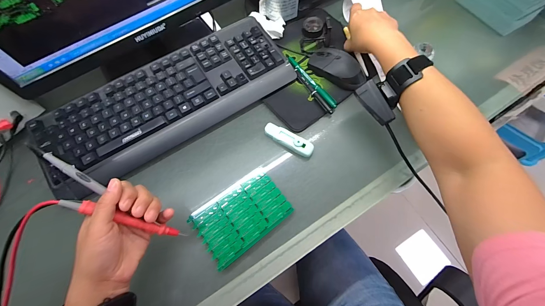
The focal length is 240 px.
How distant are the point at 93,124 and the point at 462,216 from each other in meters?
0.528

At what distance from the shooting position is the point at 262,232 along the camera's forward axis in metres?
0.342

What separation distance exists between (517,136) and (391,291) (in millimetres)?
1123

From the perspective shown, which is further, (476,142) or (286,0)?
(286,0)

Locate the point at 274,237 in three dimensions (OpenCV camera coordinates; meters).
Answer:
(0.003, 0.125, 0.349)

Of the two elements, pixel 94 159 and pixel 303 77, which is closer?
pixel 94 159

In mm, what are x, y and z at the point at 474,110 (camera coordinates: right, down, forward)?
(237, -50, 276)

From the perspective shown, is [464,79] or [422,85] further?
[464,79]

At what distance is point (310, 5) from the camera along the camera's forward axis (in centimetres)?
50.0

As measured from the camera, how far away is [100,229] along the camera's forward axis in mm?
251

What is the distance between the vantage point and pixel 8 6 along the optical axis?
298 millimetres

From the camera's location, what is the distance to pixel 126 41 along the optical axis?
0.456m

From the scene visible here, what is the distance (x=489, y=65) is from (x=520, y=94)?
87 millimetres

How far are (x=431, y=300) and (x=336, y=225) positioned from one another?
492mm

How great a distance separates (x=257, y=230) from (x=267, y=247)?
1.14 inches

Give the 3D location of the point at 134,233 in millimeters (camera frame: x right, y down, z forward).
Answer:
(-175, 102, 298)

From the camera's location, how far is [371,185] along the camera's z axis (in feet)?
1.236

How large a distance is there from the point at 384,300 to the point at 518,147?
116.4cm

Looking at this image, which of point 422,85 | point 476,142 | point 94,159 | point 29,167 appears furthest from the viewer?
point 29,167

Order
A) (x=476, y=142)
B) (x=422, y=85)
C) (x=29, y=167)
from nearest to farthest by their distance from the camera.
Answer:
(x=476, y=142), (x=422, y=85), (x=29, y=167)

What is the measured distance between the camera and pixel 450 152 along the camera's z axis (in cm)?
27.9

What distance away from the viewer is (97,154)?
0.370 m

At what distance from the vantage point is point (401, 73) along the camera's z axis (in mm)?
322
